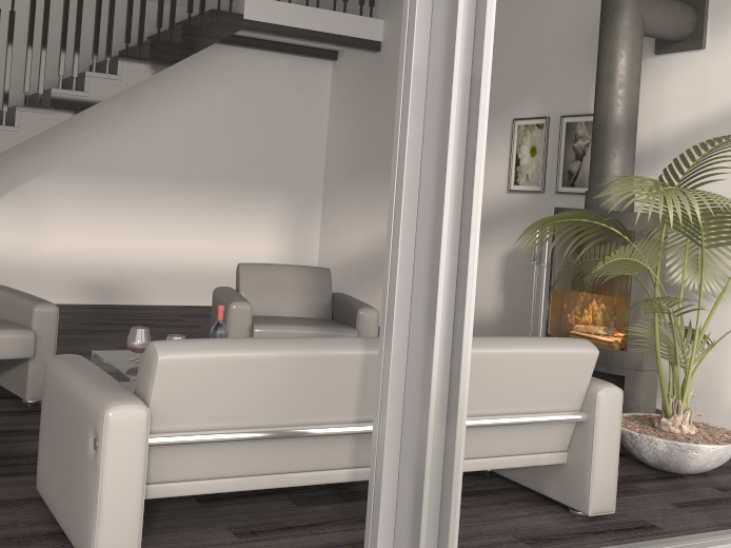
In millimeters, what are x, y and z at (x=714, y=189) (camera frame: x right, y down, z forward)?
(2126, -525, 5832)

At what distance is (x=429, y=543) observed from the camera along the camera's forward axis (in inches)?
110

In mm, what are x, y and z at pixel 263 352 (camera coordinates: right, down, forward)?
(-324, 248, 2986)

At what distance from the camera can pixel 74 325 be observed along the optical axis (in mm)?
7583

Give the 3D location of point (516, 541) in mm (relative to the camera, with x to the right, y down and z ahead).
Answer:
(541, 958, 3521)

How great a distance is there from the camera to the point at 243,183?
9.62m

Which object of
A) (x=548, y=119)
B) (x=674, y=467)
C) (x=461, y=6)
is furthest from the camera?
(x=548, y=119)

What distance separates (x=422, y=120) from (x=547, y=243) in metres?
3.98

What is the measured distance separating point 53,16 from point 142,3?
3.72ft

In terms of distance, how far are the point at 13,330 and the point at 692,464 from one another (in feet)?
10.9

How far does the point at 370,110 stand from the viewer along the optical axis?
9.31 meters

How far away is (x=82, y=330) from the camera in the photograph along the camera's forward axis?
7354 mm

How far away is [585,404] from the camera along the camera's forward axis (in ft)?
12.5

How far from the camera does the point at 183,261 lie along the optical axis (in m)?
9.38

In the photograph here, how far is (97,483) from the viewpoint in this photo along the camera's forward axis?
2768 mm

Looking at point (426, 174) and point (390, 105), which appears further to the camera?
point (390, 105)

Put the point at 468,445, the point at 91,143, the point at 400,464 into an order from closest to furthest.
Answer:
the point at 400,464
the point at 468,445
the point at 91,143

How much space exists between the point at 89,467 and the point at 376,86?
691 cm

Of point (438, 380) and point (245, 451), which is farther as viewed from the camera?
point (245, 451)

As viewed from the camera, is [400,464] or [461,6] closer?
[461,6]

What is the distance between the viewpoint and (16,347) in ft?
15.2

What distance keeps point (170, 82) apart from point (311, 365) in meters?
6.64

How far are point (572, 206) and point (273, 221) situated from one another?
3868 millimetres
